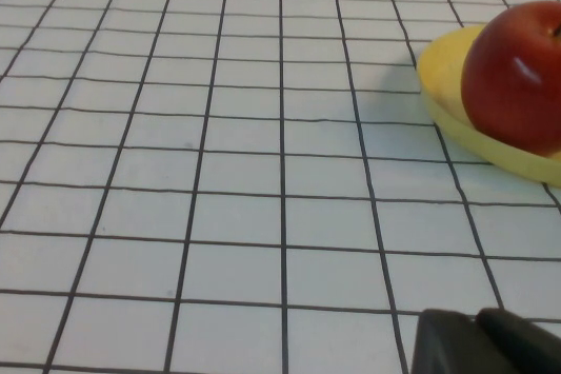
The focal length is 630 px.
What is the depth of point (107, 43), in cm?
48.5
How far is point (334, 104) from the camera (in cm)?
41.5
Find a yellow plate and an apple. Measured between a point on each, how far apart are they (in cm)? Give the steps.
Yellow plate: pixel (440, 65), depth ≈ 43.5 cm
Apple: pixel (513, 69), depth ≈ 32.5 cm
Gap across the image ≈ 2.8 cm
Depth gap = 43.5 − 32.5 = 11.0 cm
Straight-line distance = √(gap across the image² + depth gap²) = √(2.8² + 11.0²) = 11.4 cm
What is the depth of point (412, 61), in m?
0.46
